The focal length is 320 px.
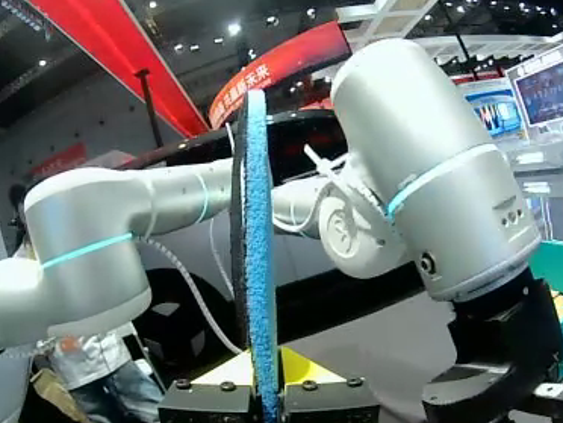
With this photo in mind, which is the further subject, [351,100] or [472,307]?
[351,100]

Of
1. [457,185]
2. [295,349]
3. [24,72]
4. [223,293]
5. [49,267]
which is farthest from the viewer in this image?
[24,72]

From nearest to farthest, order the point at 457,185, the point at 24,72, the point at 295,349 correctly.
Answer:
1. the point at 457,185
2. the point at 295,349
3. the point at 24,72

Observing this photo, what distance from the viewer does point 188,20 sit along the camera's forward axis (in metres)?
5.45

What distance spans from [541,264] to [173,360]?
286.6 centimetres

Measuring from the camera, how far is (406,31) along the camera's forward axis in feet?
23.20

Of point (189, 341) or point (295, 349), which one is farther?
point (189, 341)

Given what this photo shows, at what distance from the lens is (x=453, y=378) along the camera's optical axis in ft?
0.56

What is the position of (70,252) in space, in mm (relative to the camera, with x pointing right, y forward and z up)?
(-222, 283, -40)

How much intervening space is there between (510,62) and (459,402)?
10.38 m

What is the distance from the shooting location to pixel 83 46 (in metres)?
4.36

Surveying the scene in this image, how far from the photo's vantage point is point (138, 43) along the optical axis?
507.9cm

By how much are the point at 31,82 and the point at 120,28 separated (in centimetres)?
240.6

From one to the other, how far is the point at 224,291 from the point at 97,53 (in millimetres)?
5170

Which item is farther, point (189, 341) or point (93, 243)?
point (189, 341)

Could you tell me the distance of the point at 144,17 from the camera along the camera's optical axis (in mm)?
4901

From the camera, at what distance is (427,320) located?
79.6cm

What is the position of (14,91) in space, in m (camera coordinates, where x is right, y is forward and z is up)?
(-5.558, 4.681, 2.690)

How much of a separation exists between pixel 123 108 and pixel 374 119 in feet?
23.71

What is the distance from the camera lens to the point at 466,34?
22.056ft

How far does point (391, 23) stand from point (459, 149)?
8571 millimetres

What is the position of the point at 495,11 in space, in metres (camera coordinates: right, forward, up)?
(6.148, 6.301, 5.817)

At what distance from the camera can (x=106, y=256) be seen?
0.31 metres
